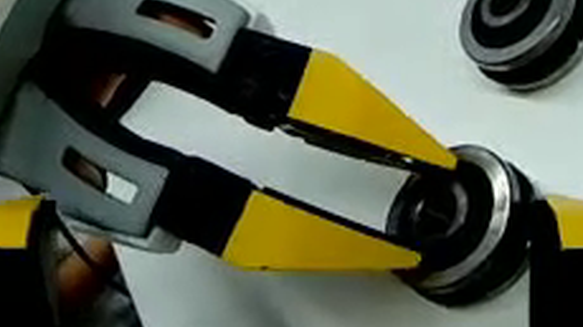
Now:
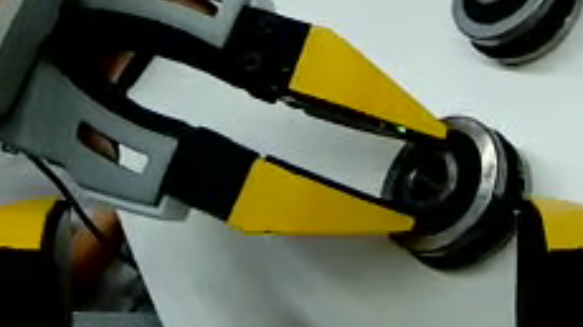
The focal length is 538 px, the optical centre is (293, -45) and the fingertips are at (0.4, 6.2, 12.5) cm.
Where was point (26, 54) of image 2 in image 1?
[9, 75]
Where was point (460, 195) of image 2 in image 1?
[470, 229]
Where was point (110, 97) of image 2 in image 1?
[98, 122]
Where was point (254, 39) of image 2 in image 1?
[251, 63]
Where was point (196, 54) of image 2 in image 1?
[190, 78]
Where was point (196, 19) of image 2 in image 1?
[190, 41]
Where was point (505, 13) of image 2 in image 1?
[516, 38]
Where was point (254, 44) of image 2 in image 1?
[251, 69]
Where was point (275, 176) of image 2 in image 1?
[272, 209]
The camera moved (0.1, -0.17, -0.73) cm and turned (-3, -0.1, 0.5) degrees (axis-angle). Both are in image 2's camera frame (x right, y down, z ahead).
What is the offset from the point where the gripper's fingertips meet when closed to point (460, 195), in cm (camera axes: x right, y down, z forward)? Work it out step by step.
In image 1: (470, 229)
Lens distortion: too large to triangulate
Depth by eye ≈ 12.4 cm
Right of the camera ≈ 4.3 cm
Down from the camera ≈ 6.2 cm
From the fingertips = (right, down, depth) − fingertips = (4.3, 6.2, 12.4) − (0.4, 6.2, 12.5) = (3.9, 0.0, -0.1) cm
Would the fingertips close on that exact spot? maybe
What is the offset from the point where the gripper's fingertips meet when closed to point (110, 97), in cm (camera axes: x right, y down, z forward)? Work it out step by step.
In image 1: (98, 122)
Lens distortion: too large to triangulate
Depth by eye ≈ 15.6 cm
Right of the camera ≈ -5.7 cm
Down from the camera ≈ 4.4 cm
From the fingertips = (right, down, depth) − fingertips = (-5.7, 4.4, 15.6) − (0.4, 6.2, 12.5) = (-6.1, -1.8, 3.1) cm
Would the fingertips close on that exact spot? no
